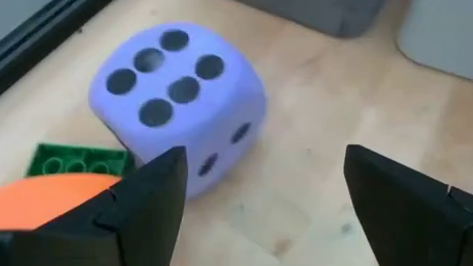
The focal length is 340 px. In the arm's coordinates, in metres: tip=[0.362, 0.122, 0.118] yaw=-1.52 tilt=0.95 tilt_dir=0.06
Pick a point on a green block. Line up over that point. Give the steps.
Green block: pixel (80, 160)
Spot straight below the gripper: (252, 239)
Gap right in the picture ≈ -0.108 m
Gap up in the picture ≈ 0.041 m
Picture right, in the arm's axes = (cos(yaw), sin(yaw)) = (cos(-1.52), sin(-1.52)) = (0.051, -0.999)
Picture up, in the arm's axes = (-sin(yaw), cos(yaw)) = (0.999, 0.051)
Move = gap right × picture right + gap up × picture up = -0.108 × (0.051, -0.999) + 0.041 × (0.999, 0.051) = (0.035, 0.110) m
Goal = tip + move = (0.362, 0.122) + (0.035, 0.110) = (0.397, 0.232) m
Distance to move = √(0.035² + 0.110²) = 0.115 m
Lined up to begin with (within 0.02 m)? 0.115 ≥ 0.02, so no
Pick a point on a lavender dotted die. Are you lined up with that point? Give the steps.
Lavender dotted die: pixel (178, 105)
Spot straight below the gripper: (252, 239)
Gap right in the picture ≈ -0.040 m
Gap up in the picture ≈ 0.050 m
Picture right, in the arm's axes = (cos(yaw), sin(yaw)) = (cos(-1.52), sin(-1.52)) = (0.051, -0.999)
Picture up, in the arm's axes = (-sin(yaw), cos(yaw)) = (0.999, 0.051)
Move = gap right × picture right + gap up × picture up = -0.040 × (0.051, -0.999) + 0.050 × (0.999, 0.051) = (0.048, 0.043) m
Goal = tip + move = (0.362, 0.122) + (0.048, 0.043) = (0.410, 0.165) m
Distance to move = √(0.048² + 0.043²) = 0.064 m
Lined up (within 0.02 m)? 0.064 ≥ 0.02, so no
